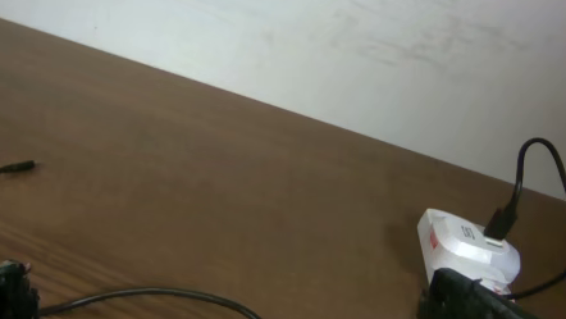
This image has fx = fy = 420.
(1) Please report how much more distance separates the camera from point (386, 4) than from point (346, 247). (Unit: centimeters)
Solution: 14.4 cm
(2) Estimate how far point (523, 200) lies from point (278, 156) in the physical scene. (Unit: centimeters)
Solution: 34.8 cm
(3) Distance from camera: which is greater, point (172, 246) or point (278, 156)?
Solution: Point (278, 156)
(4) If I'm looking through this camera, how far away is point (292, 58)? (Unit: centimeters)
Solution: 59.4 cm
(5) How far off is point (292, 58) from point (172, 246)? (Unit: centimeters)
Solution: 35.4 cm
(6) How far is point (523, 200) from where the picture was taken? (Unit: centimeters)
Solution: 60.8 cm
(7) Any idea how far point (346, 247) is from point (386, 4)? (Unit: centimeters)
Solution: 32.6 cm
